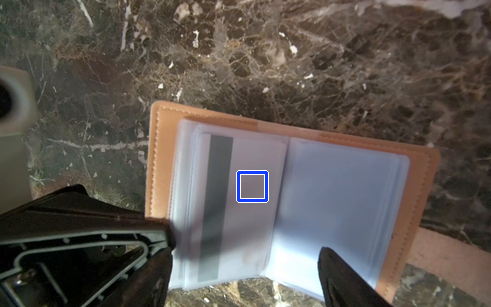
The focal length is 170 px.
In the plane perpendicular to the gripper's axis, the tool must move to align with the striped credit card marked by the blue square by 0.6 cm to the right and 3.1 cm up.
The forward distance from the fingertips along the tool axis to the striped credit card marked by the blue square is 1.9 cm.
